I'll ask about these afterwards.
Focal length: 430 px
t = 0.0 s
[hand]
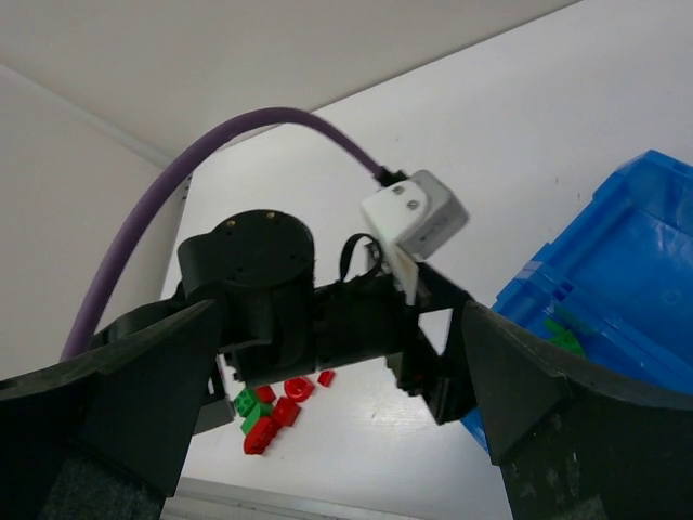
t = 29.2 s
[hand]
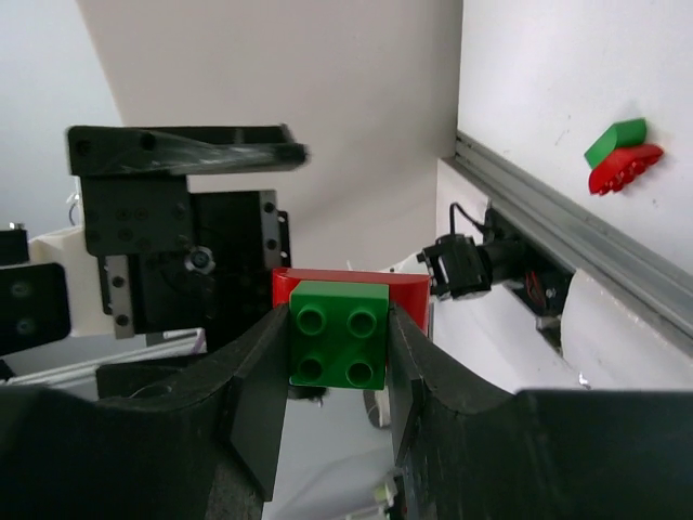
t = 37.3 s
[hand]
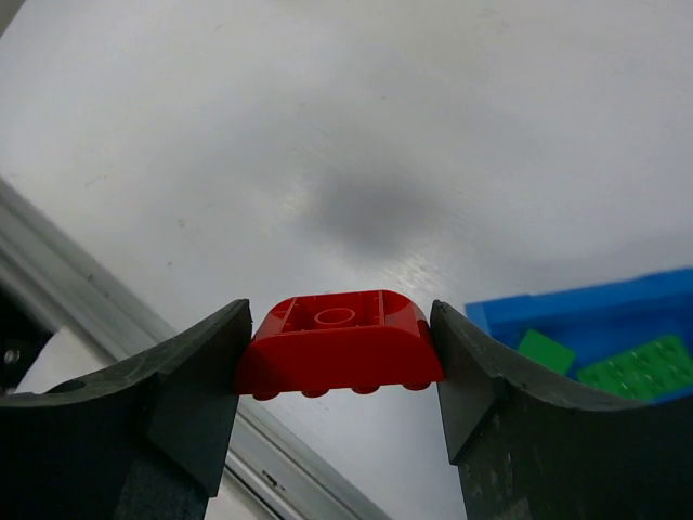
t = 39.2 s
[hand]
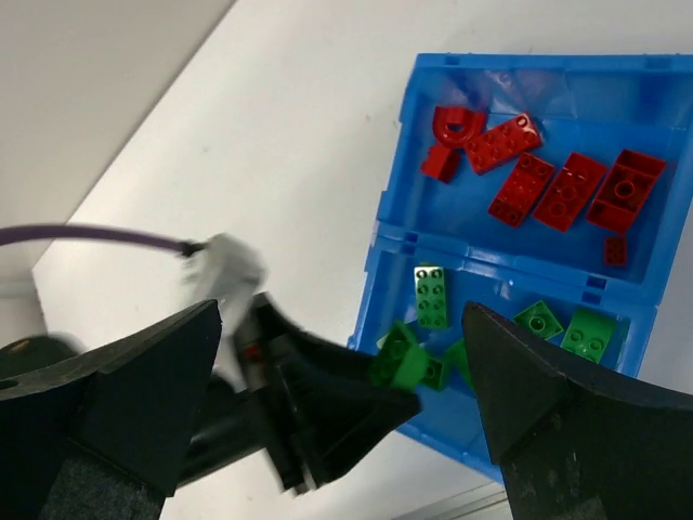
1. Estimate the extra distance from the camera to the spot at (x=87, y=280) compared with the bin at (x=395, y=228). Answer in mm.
Around 450 millimetres
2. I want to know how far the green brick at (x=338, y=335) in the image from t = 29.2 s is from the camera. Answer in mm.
Around 132 millimetres
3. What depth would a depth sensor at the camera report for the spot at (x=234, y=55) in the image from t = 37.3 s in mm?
Around 429 millimetres
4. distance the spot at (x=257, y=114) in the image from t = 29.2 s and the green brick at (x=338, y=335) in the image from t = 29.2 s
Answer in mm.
Around 656 millimetres
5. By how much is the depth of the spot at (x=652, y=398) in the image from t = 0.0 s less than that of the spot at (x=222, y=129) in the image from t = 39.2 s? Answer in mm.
553 millimetres
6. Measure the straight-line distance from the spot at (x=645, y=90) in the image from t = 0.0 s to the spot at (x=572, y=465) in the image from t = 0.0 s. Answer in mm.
Around 603 millimetres
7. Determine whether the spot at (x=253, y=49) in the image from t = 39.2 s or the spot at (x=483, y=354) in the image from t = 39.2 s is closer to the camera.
The spot at (x=483, y=354) in the image from t = 39.2 s
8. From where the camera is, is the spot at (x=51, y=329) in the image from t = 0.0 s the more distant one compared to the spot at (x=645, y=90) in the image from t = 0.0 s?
Yes
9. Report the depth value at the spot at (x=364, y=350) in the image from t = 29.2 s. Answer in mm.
Around 132 millimetres
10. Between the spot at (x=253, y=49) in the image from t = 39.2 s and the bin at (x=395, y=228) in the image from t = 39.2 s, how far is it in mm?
Around 402 millimetres
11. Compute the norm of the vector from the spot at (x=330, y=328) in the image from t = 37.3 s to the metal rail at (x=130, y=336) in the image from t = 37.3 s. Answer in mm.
Around 351 millimetres
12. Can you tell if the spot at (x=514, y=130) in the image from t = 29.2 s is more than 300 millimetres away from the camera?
Yes
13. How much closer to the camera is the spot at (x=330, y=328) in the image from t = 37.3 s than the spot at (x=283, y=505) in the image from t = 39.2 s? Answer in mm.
412 millimetres
